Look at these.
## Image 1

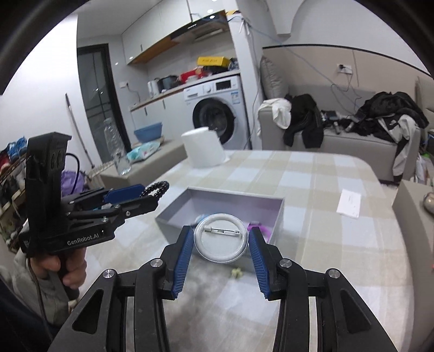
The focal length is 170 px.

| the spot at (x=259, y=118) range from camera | 111.6 centimeters. |
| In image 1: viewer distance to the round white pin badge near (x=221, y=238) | 12.4 centimeters. |
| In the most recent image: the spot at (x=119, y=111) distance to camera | 185.5 centimeters. |
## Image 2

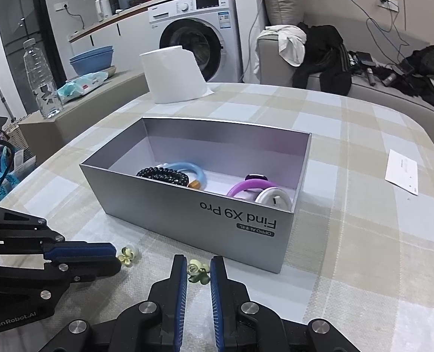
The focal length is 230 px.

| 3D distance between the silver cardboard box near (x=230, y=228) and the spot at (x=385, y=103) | 110.7 centimeters. |
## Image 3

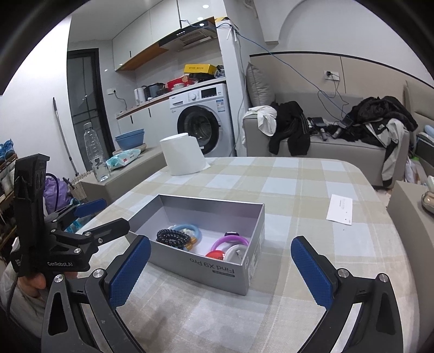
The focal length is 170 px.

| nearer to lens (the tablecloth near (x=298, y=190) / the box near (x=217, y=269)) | The box. |
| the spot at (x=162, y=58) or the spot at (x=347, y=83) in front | The spot at (x=347, y=83). |
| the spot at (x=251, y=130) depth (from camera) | 110.7 centimeters. |
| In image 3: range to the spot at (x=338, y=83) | 114.1 centimeters. |
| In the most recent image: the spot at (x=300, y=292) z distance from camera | 14.7 centimeters. |
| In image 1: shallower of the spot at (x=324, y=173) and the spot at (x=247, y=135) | The spot at (x=324, y=173). |
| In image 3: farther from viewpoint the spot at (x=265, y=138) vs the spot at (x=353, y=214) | The spot at (x=265, y=138). |
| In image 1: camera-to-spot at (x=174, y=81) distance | 160.4 centimeters. |
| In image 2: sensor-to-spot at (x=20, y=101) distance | 104.9 centimeters. |
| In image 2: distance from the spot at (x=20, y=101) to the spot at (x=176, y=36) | 111.8 centimeters. |
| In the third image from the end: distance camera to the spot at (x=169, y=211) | 27.8 centimeters. |
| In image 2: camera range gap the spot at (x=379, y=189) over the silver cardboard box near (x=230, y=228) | 6.9 centimeters. |
